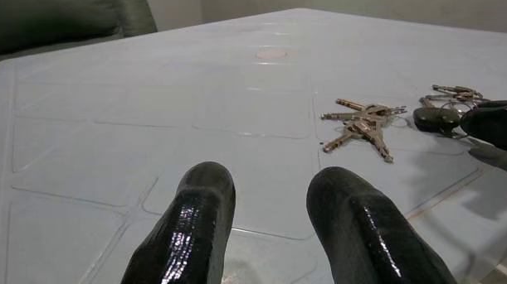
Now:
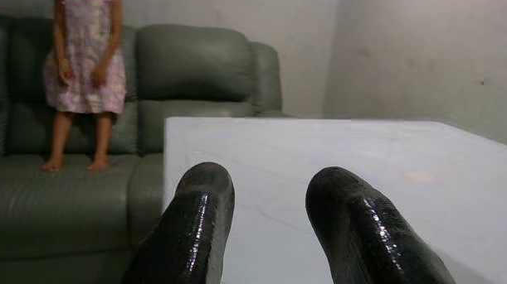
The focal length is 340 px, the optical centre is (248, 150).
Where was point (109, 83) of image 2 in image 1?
out of view
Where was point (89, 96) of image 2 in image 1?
out of view
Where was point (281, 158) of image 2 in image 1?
[132, 70]
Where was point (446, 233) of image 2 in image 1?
[282, 92]
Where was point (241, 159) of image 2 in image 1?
[86, 80]
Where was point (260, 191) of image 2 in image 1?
[100, 103]
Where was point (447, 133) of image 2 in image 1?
[307, 16]
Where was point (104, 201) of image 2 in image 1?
out of view
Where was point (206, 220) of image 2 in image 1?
on the gripper
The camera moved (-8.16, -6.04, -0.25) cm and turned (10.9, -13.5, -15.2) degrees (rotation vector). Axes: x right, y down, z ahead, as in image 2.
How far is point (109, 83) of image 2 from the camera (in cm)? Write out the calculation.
Match in image 1: out of view, so can't triangulate
Depth ≈ 126.4 cm
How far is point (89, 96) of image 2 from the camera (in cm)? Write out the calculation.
Match in image 1: out of view, so can't triangulate
Depth ≈ 122.9 cm
